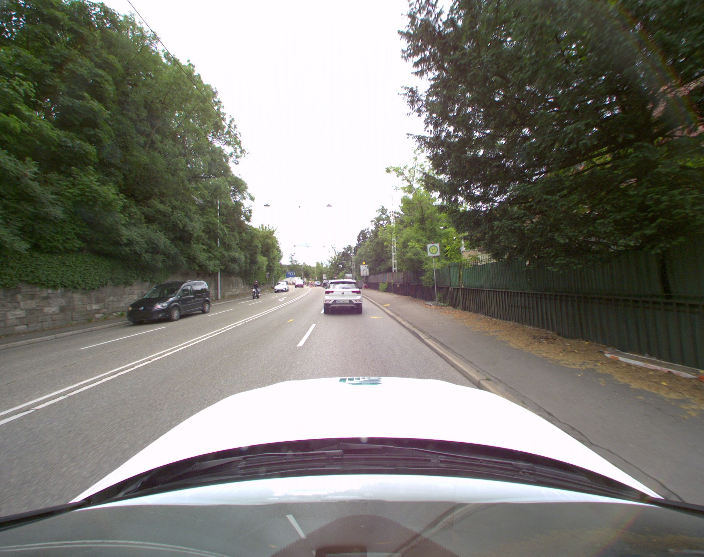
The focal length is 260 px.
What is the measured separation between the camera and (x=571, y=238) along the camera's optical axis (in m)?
4.08

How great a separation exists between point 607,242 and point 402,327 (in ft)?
18.2

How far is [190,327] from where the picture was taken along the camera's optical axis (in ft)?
31.0

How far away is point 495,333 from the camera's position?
6285 millimetres

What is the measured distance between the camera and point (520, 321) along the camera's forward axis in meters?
7.00

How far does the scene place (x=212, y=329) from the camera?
863 centimetres

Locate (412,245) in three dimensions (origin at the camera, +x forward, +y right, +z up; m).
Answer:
(14.98, 3.19, 1.73)

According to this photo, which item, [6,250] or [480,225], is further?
[6,250]

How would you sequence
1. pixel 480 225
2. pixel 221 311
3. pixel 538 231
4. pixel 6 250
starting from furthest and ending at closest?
pixel 221 311 > pixel 6 250 > pixel 480 225 > pixel 538 231

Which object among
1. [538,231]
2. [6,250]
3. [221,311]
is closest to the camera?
[538,231]

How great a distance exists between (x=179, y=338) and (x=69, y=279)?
788cm

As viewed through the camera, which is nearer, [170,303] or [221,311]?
[170,303]

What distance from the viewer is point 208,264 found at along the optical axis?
19658 mm

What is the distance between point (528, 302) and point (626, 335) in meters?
2.34

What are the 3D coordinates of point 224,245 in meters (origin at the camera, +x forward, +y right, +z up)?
(24.88, -12.52, 2.94)

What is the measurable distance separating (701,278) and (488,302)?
17.0 ft

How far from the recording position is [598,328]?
4820 millimetres

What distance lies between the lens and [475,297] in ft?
30.8

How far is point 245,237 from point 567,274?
1126 inches

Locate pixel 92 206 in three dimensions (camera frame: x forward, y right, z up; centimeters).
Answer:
(1085, -1090, 286)

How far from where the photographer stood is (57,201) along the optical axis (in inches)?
381

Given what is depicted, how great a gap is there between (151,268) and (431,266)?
1597cm

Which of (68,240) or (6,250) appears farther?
(68,240)
